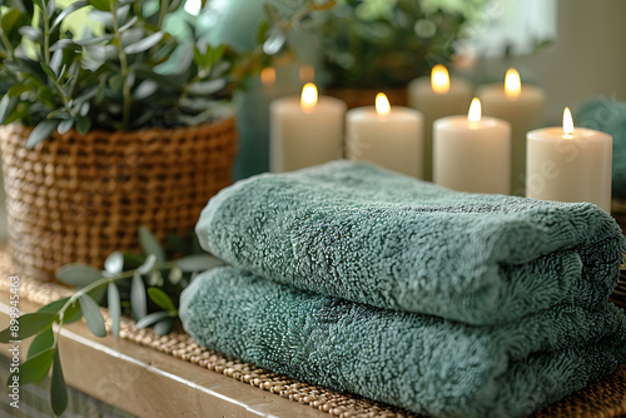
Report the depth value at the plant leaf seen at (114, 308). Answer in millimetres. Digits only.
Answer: 880
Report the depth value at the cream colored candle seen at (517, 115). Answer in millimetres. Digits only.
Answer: 1034
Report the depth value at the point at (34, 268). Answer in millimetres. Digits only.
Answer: 1018
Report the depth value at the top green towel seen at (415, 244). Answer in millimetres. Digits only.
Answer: 721
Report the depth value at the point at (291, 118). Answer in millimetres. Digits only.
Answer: 1052
